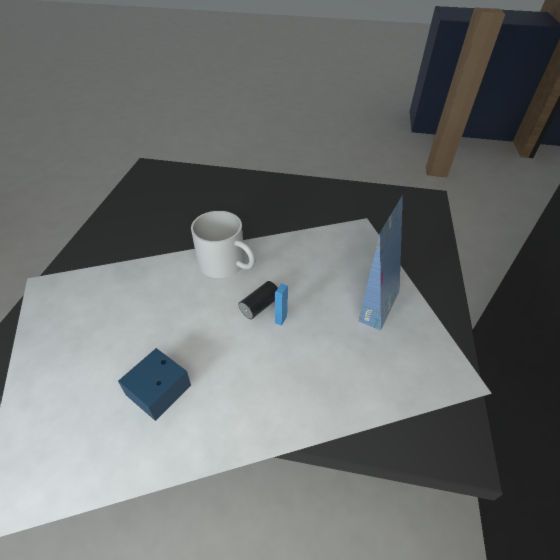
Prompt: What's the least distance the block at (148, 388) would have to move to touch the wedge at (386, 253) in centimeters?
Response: 26.7 cm

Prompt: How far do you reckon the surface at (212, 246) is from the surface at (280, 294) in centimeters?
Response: 14.7 cm

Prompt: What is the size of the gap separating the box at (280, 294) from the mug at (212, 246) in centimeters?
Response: 8.5 cm

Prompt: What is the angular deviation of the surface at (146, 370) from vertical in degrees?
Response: 90°

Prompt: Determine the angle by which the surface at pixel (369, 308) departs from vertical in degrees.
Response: 0°

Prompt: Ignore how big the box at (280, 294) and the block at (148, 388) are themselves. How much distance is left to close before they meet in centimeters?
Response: 15.5 cm

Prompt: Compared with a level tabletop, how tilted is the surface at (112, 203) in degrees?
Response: 0°

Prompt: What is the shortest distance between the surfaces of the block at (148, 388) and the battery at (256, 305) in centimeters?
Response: 13.3 cm

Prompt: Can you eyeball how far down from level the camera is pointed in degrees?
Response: 46°

